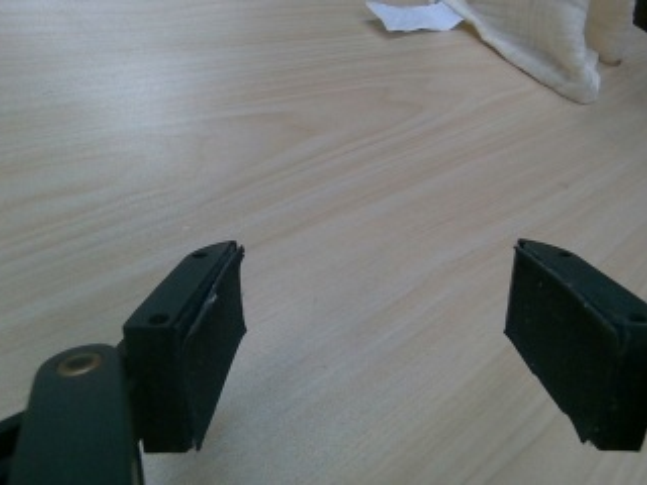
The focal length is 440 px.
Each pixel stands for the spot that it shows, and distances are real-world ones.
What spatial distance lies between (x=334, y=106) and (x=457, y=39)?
0.543 ft

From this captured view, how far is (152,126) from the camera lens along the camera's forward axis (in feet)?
0.642

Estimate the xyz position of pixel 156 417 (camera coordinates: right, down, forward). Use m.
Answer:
(-0.027, 0.028, 0.070)

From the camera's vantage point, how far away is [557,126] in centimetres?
29.1

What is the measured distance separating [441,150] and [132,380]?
209 mm

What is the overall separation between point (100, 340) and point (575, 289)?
12.9cm

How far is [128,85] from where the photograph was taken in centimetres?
20.7

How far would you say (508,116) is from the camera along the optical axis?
282 mm

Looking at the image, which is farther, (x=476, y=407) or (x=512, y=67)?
(x=512, y=67)

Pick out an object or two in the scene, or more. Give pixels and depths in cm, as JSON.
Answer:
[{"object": "cloth", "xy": [552, 35], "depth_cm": 33.7}]

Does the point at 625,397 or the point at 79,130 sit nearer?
the point at 625,397

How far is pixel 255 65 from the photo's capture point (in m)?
0.245

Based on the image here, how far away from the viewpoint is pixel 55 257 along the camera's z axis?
14.8 centimetres

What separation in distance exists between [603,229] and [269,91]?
19.4 centimetres

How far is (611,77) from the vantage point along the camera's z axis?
0.375 metres

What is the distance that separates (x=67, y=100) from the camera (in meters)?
0.192

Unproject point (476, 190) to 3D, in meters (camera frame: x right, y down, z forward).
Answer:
(0.079, -0.027, 0.226)

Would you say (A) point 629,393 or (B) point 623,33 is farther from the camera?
(B) point 623,33
